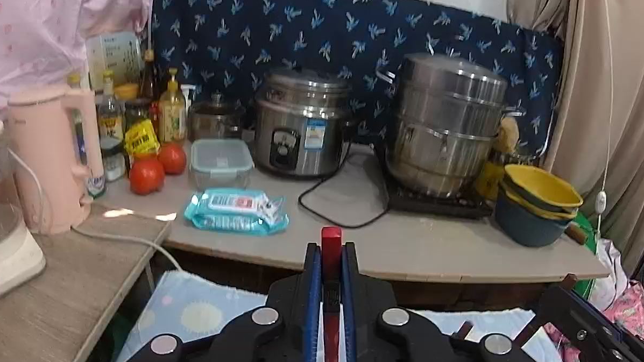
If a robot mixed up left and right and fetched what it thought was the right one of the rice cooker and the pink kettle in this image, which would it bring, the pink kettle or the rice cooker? The pink kettle.
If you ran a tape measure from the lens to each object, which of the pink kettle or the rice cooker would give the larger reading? The rice cooker.
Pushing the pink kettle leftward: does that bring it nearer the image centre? No.
